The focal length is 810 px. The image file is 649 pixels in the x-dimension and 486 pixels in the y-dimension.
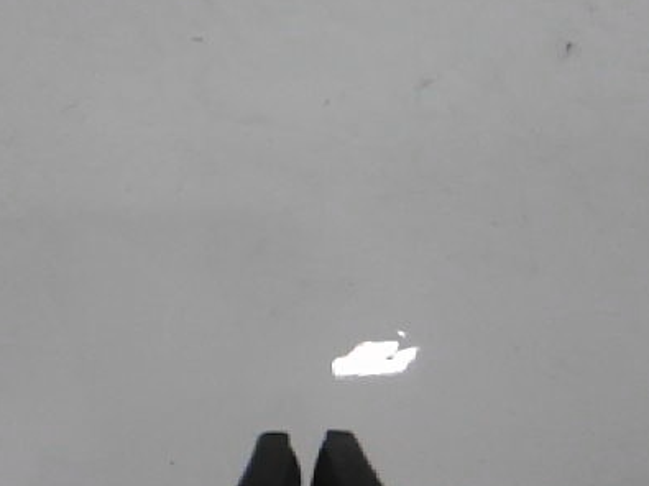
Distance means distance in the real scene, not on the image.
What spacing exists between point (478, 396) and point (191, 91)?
88mm

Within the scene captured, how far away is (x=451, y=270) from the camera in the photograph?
0.562ft

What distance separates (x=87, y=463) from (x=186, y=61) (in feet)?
0.284

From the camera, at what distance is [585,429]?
0.557ft

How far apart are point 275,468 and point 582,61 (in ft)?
0.390

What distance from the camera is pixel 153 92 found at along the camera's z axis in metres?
0.172

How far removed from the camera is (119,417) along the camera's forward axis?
166 millimetres

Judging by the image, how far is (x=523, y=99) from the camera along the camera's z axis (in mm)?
175

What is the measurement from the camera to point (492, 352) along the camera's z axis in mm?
170

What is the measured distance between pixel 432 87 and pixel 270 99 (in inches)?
1.37

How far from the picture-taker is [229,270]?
0.169 meters

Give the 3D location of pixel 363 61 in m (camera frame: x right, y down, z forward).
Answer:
(0.008, -0.039, 0.174)

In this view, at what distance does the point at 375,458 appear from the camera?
0.168m

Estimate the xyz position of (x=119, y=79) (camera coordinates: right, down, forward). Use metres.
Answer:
(-0.044, -0.035, 0.172)

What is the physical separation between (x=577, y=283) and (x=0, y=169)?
12.3 cm

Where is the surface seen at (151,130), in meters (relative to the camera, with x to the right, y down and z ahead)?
(-0.037, -0.024, 0.171)

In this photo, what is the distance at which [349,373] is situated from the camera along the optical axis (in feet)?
0.554

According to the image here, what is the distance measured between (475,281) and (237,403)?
0.184ft
